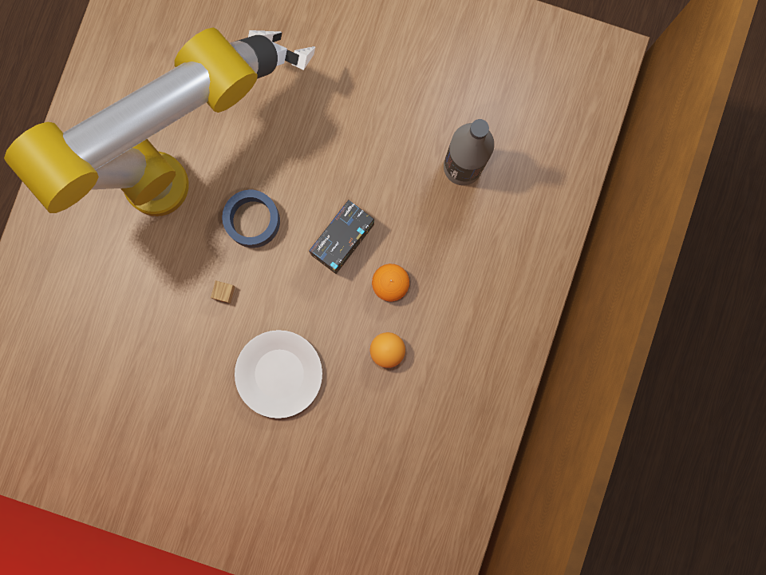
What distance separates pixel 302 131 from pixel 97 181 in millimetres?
490

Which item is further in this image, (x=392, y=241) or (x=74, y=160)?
(x=392, y=241)

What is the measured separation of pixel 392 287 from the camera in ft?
6.02

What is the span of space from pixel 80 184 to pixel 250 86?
1.104 feet

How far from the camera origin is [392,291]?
1837mm

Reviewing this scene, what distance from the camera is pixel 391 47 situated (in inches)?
76.37

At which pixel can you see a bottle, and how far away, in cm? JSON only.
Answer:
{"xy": [468, 152], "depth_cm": 170.3}

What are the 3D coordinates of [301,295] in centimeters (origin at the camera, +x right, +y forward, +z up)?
(-15.6, 189.6, -1.4)

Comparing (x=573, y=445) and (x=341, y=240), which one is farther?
(x=341, y=240)

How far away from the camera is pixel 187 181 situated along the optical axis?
189.1 centimetres

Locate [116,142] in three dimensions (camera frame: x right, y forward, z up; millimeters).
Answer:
(-402, 1496, 219)

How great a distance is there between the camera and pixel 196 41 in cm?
157.2

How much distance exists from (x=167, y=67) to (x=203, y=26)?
0.11 meters

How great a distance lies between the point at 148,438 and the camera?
1870 millimetres

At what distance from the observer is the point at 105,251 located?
189.9cm

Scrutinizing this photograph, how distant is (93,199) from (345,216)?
49.4 centimetres

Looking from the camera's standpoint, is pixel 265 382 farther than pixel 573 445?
Yes

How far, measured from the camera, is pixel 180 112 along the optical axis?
155.8cm
